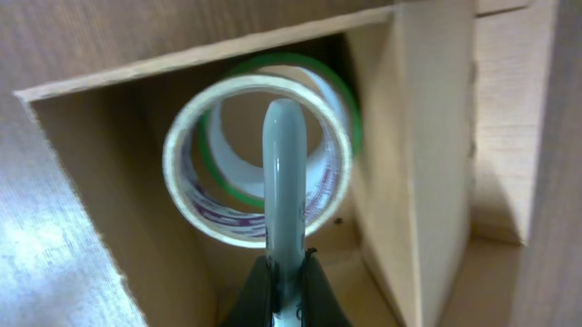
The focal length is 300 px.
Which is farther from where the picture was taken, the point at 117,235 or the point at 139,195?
the point at 139,195

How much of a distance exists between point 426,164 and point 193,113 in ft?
0.395

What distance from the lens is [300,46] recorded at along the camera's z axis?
191 mm

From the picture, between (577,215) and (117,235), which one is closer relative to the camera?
(117,235)

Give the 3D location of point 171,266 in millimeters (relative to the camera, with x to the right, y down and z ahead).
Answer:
(-77, 69, 194)

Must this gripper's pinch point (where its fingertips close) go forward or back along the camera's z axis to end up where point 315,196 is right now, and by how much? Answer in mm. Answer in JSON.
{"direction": "forward", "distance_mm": 72}

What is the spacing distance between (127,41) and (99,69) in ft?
0.086

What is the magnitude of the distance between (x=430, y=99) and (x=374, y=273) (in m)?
0.144

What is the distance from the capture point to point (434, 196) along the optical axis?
0.167m

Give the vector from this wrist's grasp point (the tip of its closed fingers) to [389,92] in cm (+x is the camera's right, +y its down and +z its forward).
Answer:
(4.7, -6.7, 4.2)

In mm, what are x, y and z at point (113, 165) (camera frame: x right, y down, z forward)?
(-93, 2, 156)

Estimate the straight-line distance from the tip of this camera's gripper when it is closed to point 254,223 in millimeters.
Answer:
76

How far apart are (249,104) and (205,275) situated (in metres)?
0.145

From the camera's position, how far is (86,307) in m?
0.246

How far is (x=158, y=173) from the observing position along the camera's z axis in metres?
0.203

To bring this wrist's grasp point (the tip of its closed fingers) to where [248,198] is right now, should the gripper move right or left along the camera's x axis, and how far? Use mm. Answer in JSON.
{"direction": "left", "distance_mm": 24}

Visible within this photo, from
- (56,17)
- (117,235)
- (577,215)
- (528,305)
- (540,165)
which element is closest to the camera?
(117,235)

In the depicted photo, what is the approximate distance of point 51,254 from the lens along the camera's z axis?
0.226 metres

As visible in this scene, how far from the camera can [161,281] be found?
180mm

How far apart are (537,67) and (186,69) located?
261mm

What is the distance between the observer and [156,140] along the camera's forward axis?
0.671 feet

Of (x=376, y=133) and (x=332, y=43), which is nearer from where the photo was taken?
(x=376, y=133)

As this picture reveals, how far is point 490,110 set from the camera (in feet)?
0.761

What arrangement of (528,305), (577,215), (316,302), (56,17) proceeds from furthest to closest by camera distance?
(528,305) → (577,215) → (56,17) → (316,302)

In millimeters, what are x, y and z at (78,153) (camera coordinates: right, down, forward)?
(-94, -4, 131)

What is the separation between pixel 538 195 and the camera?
267 mm

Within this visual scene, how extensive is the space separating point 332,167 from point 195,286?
14.4 cm
